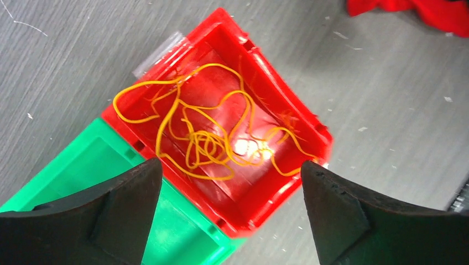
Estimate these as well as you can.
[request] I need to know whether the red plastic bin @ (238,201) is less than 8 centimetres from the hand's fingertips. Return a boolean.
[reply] false
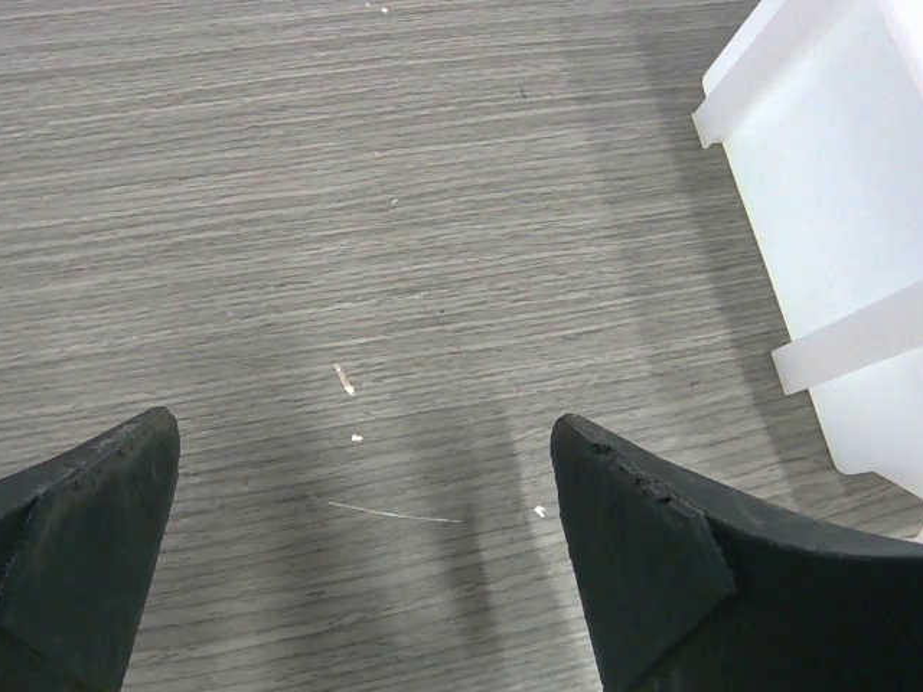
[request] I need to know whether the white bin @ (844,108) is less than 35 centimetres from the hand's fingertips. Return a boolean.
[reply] true
